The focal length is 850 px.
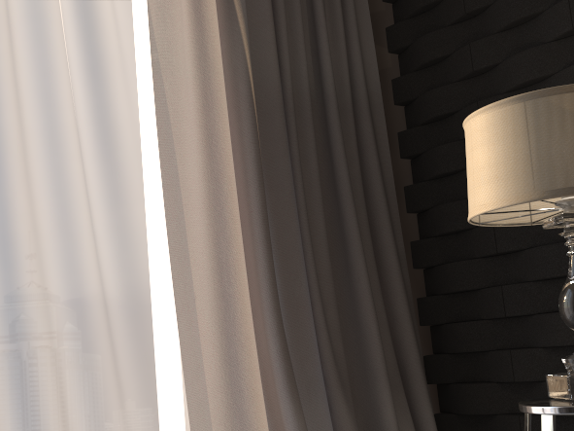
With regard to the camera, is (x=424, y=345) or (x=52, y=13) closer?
(x=52, y=13)

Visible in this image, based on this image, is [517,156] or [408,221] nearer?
[517,156]

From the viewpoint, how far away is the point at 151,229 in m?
2.47

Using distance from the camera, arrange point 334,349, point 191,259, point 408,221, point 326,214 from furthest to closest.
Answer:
point 408,221, point 326,214, point 334,349, point 191,259

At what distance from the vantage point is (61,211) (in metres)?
2.29

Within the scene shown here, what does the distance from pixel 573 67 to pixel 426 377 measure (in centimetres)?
116

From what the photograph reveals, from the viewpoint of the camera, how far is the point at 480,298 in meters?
2.77

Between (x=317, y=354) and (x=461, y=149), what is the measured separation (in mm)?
833

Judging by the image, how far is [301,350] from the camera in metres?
2.64

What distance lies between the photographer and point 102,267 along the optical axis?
238cm

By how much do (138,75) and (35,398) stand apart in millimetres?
978

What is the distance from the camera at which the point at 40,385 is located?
7.04 ft

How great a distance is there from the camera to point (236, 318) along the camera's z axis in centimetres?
251

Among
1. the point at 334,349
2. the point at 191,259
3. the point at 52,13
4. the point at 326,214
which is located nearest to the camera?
the point at 52,13

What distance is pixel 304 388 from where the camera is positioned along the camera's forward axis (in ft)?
8.59

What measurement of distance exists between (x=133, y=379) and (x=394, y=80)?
1.44m

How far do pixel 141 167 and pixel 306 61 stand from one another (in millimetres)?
793

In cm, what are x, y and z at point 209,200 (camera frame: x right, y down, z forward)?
(-23, -4, 259)

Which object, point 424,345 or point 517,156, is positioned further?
point 424,345

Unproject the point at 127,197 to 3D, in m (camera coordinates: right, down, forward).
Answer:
(-0.45, -0.05, 2.43)

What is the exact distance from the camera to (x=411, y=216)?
10.3 feet

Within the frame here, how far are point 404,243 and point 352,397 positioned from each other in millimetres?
686

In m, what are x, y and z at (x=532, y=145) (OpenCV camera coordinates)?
(0.50, -0.14, 1.72)
